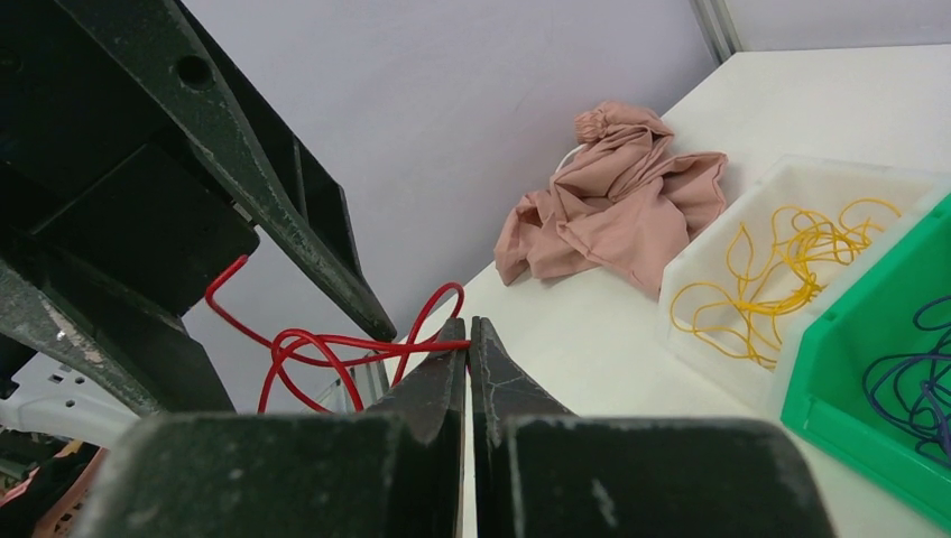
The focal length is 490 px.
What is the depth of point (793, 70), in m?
0.601
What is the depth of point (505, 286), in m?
0.661
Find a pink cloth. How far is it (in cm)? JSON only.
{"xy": [628, 202], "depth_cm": 55.5}
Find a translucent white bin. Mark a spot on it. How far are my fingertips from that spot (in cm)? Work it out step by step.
Where the fingertips would meet: at (467, 325), depth ~ 15.0 cm
Translucent white bin: at (813, 184), depth ~ 37.3 cm
Forward = object depth - fingertip depth = 37.3 - 15.0 = 22.3 cm
Right of the fingertips ~ 26.6 cm
Down from the fingertips ~ -8.4 cm
Straight-line distance = sqrt(forward**2 + right**2 + down**2) = sqrt(22.3**2 + 26.6**2 + (-8.4)**2) = 35.7 cm
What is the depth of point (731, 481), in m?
0.031
